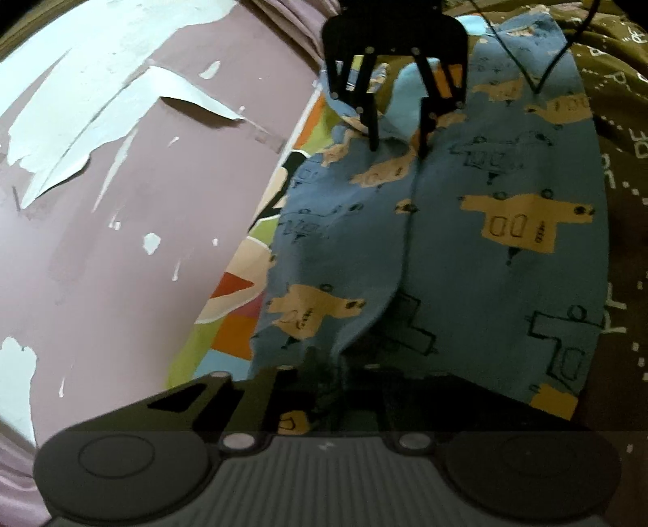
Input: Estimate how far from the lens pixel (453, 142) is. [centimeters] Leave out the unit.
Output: 23.0
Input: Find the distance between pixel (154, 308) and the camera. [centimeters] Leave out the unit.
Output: 33.5
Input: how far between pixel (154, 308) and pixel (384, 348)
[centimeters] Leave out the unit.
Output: 29.7
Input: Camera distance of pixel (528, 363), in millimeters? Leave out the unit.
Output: 120
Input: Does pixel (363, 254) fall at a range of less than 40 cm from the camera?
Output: Yes
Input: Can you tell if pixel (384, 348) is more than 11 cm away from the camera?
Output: Yes
